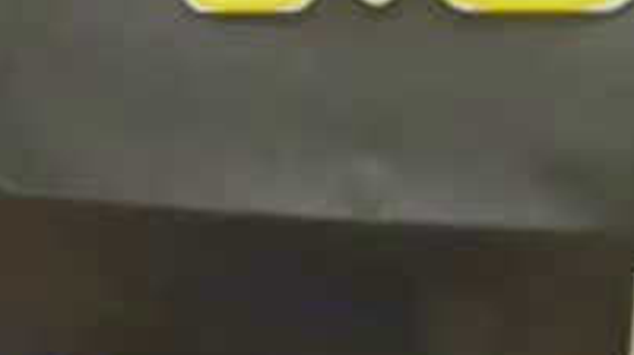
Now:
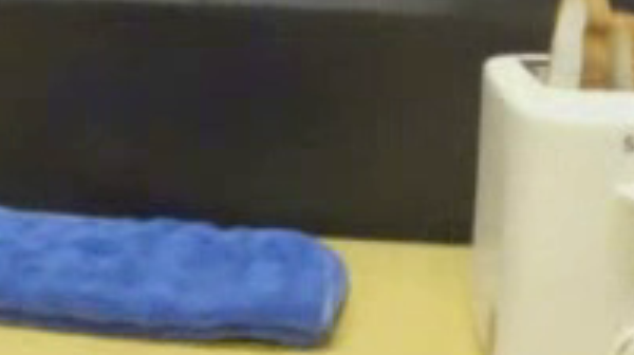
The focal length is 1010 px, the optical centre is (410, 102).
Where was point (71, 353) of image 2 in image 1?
out of view
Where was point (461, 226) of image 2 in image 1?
out of view
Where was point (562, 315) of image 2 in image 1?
out of view
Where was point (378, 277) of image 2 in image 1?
out of view
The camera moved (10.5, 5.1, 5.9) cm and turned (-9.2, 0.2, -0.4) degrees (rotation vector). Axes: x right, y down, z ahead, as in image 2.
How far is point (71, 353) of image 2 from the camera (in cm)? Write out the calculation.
Same point in image 1: out of view, so can't triangulate
Depth ~ 50.0 cm
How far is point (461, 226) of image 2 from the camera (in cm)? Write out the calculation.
Same point in image 1: out of view, so can't triangulate
Depth ~ 70.7 cm
